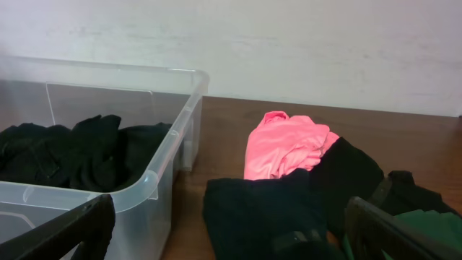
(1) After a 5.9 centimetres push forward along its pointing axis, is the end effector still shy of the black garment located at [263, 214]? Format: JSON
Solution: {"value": true}
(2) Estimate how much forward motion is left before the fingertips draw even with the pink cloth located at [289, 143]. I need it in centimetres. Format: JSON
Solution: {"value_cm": 23.7}
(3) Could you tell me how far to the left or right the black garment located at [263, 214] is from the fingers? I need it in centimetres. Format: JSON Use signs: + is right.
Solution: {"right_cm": 3.6}
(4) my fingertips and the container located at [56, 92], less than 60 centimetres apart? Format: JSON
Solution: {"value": true}
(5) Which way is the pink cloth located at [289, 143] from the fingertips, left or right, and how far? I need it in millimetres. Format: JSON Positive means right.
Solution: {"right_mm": 89}
